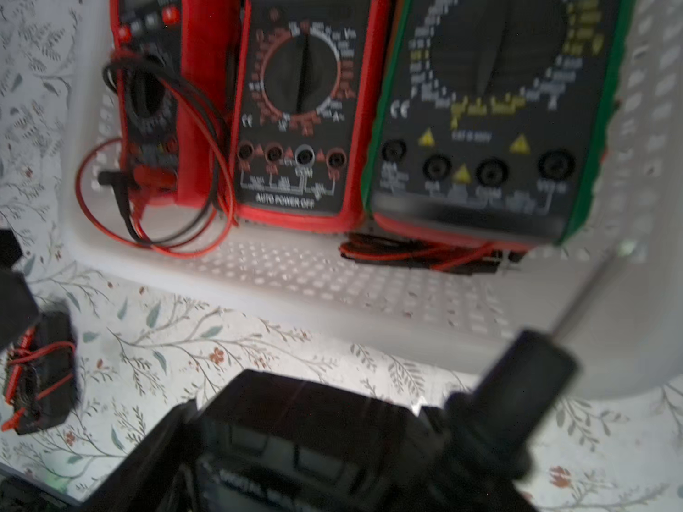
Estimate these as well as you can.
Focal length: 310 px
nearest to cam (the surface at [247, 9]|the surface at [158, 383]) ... surface at [247, 9]
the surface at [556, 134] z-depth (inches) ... 4.5
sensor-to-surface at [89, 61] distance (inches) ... 8.8
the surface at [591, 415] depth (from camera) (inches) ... 8.6
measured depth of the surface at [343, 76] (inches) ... 6.9
